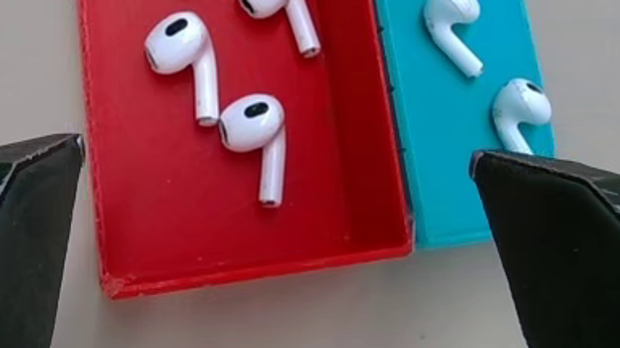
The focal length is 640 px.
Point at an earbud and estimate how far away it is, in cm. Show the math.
Location: (177, 42)
Edges: (160, 23), (218, 94)
Span in the image = √((218 - 160)² + (94 - 23)²) = 92 px
True span ≈ 2.5 cm
Distance = focal length · true span / span in the image = 640 · 2.5 / 92 = 17.4 cm
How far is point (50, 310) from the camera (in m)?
0.088
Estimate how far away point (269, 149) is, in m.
0.174
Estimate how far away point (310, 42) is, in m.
0.185
